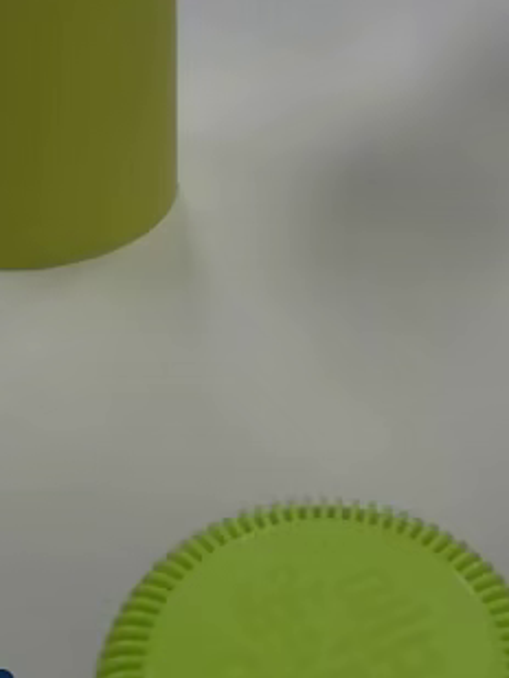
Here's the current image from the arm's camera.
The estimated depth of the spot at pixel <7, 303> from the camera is 0.439m.
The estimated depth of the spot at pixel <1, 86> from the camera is 0.398m.
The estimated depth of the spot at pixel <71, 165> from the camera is 0.433m.
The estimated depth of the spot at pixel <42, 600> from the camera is 0.300m.
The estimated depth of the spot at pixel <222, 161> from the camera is 0.551m.
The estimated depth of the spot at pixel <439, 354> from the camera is 0.400m.
